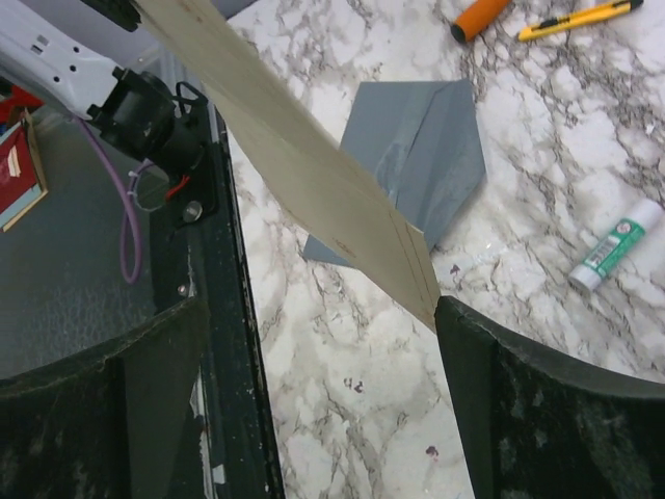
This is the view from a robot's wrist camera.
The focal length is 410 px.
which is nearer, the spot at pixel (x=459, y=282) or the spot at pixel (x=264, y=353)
spot at pixel (x=459, y=282)
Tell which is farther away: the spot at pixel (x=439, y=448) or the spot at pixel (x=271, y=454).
spot at pixel (x=271, y=454)
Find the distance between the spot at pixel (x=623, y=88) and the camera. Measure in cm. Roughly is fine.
36
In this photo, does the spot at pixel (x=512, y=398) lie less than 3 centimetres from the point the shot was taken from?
No.
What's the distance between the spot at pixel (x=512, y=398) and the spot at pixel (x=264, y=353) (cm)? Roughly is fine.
36
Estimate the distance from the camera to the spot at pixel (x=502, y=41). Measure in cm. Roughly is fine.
42
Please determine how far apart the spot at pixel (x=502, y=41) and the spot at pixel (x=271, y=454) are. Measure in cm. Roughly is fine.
48
